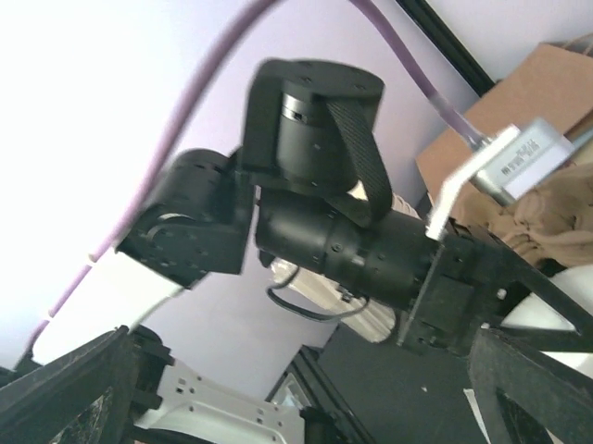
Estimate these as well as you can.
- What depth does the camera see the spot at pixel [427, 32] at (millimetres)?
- 775 millimetres
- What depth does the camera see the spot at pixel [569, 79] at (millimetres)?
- 542 millimetres
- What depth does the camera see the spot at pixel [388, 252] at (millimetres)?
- 203 millimetres
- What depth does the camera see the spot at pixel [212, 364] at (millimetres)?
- 761 millimetres
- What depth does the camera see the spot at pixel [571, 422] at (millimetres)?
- 61 millimetres
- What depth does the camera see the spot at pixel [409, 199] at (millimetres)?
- 838 millimetres
